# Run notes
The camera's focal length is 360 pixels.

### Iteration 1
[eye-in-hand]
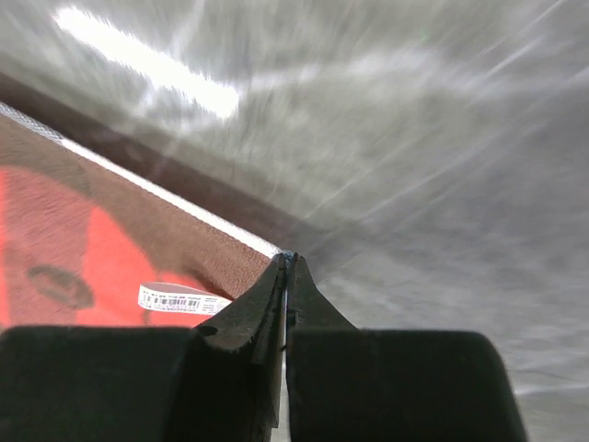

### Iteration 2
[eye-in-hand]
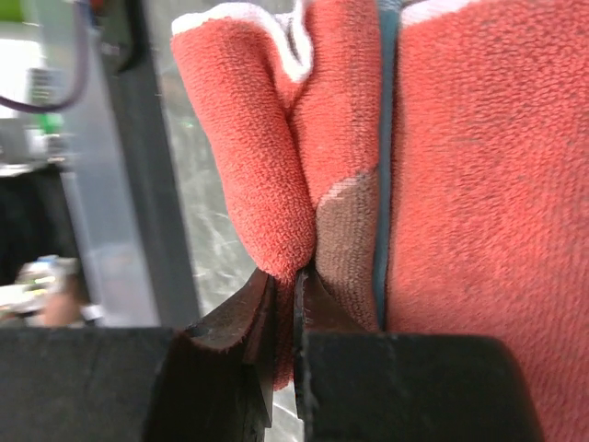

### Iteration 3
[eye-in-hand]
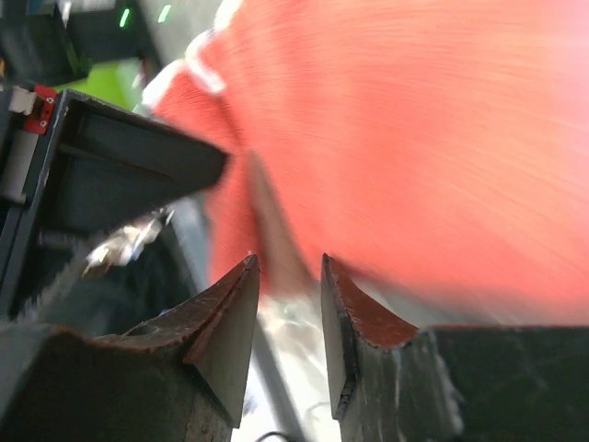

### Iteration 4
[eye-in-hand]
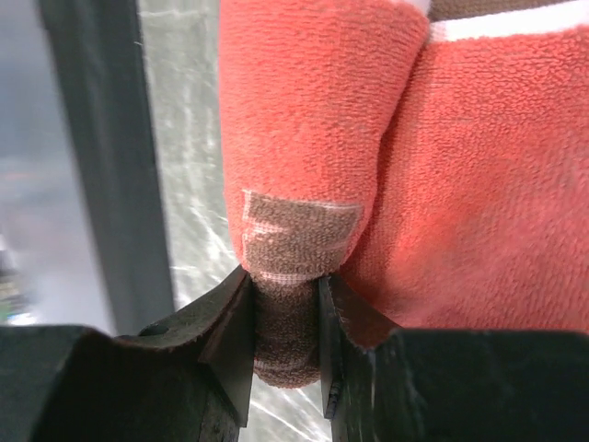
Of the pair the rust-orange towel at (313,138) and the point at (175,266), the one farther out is the point at (175,266).
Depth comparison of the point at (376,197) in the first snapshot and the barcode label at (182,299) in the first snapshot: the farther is the barcode label at (182,299) in the first snapshot.
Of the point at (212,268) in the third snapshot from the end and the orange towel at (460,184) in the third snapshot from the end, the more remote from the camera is the point at (212,268) in the third snapshot from the end.
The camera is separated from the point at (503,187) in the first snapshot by 14.6 cm.
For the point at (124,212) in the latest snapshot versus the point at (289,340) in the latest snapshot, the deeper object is the point at (124,212) in the latest snapshot.
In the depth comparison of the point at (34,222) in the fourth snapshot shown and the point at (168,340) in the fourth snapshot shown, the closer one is the point at (168,340) in the fourth snapshot shown.
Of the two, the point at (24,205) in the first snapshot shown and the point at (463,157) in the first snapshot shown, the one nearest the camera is the point at (463,157) in the first snapshot shown.
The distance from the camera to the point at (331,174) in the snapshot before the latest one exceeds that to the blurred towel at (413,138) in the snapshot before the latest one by 4.0 cm.
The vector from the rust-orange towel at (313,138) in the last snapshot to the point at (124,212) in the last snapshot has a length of 21.4 cm.
